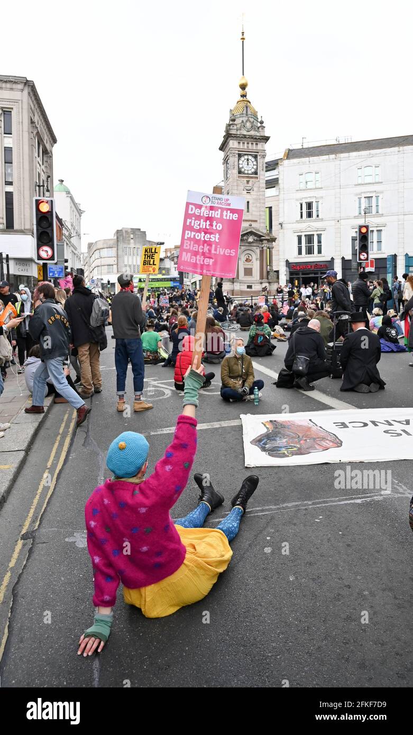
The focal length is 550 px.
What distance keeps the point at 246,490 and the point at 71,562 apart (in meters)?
1.43

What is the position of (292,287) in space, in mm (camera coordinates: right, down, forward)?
(6992, -6456, 44969)

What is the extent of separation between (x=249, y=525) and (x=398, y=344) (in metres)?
11.5

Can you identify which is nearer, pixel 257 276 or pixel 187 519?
pixel 187 519

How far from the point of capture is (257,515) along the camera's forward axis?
4414mm

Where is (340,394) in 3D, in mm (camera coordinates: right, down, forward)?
(2230, 443, 9203)

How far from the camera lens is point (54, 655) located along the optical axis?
2.86 metres

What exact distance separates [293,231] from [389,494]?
52.0 meters

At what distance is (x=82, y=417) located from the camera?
732 centimetres

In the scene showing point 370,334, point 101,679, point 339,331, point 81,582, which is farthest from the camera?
point 339,331

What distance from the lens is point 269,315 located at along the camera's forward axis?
809 inches

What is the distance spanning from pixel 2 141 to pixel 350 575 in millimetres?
45691

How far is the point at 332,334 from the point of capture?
12297mm

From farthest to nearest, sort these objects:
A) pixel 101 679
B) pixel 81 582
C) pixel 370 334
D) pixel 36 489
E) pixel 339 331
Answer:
pixel 339 331
pixel 370 334
pixel 36 489
pixel 81 582
pixel 101 679

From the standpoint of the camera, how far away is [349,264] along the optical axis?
173 feet

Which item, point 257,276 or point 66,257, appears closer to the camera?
point 257,276

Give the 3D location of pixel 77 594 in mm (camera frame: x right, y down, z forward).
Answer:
(-795, 1396, 3414)

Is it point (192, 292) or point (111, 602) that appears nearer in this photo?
point (111, 602)

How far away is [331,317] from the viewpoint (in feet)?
46.5

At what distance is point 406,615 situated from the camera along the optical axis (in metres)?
3.06

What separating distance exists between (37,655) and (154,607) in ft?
2.12

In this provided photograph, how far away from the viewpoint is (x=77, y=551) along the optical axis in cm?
397
